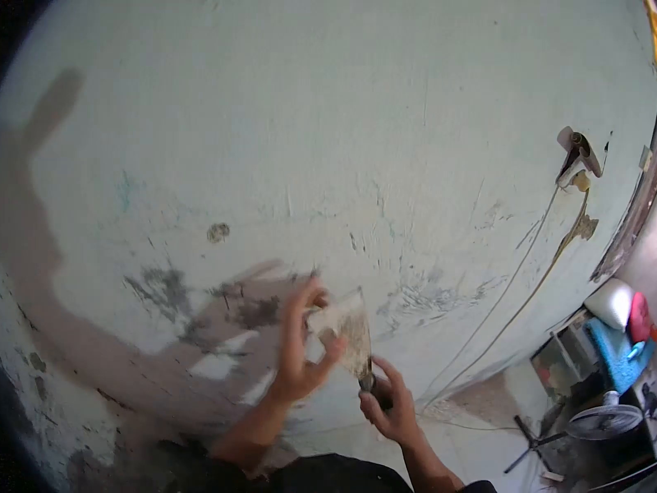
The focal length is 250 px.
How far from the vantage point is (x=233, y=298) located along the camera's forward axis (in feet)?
1.068

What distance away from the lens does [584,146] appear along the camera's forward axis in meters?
0.201

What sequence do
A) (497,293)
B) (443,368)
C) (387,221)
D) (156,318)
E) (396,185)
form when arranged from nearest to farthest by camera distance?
(396,185) → (387,221) → (156,318) → (497,293) → (443,368)

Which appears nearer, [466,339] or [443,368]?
[466,339]

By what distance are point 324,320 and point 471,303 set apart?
34.8cm

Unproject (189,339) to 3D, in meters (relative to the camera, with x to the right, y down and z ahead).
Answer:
(-0.248, 0.160, 0.373)

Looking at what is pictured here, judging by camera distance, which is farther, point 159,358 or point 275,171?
point 159,358

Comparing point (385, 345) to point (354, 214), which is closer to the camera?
point (354, 214)

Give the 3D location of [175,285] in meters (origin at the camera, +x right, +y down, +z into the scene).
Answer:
(-0.206, 0.051, 0.290)

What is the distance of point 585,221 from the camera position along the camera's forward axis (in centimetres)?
38.1

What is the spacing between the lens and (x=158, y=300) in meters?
0.303

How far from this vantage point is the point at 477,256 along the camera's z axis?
354mm

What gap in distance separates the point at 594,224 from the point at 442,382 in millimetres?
807

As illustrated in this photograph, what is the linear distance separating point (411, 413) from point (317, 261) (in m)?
0.259

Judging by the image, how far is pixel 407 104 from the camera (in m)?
0.200

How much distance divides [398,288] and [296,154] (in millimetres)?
249

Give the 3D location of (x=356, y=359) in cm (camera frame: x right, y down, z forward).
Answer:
(3.2, 14.1, 29.3)

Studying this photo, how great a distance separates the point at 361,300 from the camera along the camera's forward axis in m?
0.294

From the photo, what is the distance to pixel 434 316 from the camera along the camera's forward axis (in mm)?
448

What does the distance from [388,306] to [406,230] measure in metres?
0.152

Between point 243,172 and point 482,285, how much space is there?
0.446 meters

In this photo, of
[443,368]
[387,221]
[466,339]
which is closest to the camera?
[387,221]

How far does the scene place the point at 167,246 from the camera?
25.0 centimetres
